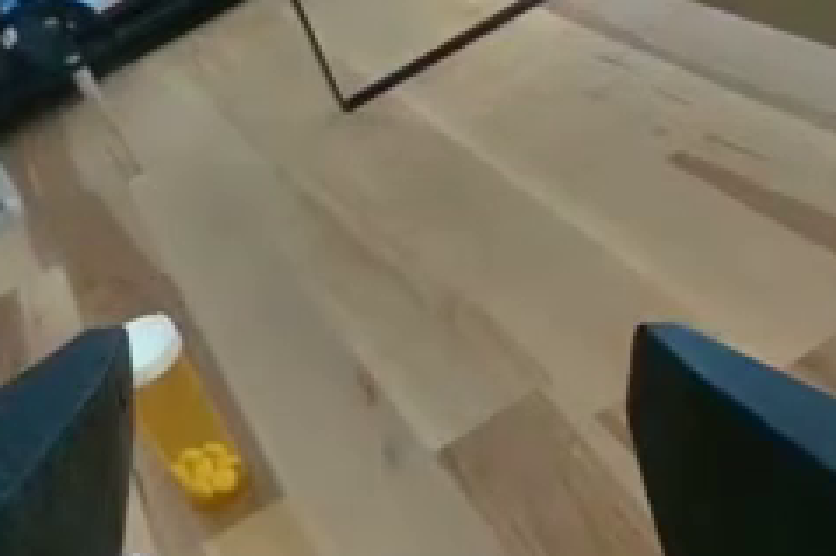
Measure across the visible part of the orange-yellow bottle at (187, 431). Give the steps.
Actual span ≈ 6.6 cm
Opposite edges: (131, 321), (224, 502)
Apparent span = √((224 - 131)² + (502 - 321)²) = 203 px
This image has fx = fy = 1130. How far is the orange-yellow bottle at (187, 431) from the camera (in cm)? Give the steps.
Distance = focal length · actual span / apparent span = 1130 · 6.6 / 203 = 36.7 cm
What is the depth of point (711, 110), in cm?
43.0
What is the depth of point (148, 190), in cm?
57.5
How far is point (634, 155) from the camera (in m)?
0.43
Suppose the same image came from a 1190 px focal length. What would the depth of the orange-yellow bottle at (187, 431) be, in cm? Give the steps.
Distance = focal length · actual span / apparent span = 1190 · 6.6 / 203 = 38.7 cm
